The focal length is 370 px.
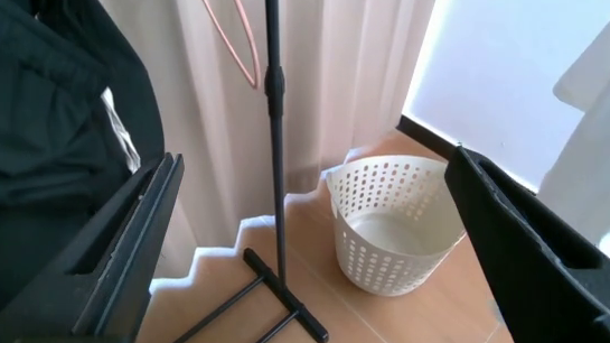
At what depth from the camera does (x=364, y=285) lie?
3.907 feet

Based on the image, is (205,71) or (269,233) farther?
(269,233)

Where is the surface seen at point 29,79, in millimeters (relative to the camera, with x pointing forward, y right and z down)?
(298, -232, -78)

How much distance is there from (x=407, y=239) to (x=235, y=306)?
0.653m

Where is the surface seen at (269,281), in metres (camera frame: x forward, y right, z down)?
(1.221, -0.123, 0.368)

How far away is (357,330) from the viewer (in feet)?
3.775

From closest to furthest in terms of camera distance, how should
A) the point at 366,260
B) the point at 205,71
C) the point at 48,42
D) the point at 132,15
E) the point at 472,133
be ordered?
the point at 48,42, the point at 132,15, the point at 205,71, the point at 366,260, the point at 472,133

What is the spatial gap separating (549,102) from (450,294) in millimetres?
722

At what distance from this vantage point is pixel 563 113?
4.139 ft

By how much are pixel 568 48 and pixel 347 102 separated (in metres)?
0.681

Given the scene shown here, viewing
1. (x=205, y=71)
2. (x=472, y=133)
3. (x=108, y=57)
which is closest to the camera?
(x=108, y=57)

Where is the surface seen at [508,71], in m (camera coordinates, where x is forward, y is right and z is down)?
(1.321, 0.705, -0.348)

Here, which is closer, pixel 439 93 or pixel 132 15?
pixel 132 15

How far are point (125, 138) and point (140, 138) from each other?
0.440ft

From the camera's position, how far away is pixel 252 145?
1121 mm

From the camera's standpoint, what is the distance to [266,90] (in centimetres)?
62.3

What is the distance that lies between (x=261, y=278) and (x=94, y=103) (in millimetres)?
964

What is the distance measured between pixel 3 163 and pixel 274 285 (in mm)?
1022

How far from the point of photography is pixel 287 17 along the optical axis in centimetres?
91.7

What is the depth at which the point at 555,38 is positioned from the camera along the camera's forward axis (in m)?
1.175

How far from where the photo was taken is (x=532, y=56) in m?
1.246

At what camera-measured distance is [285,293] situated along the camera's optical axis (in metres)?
1.185

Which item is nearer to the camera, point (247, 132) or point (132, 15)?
point (132, 15)
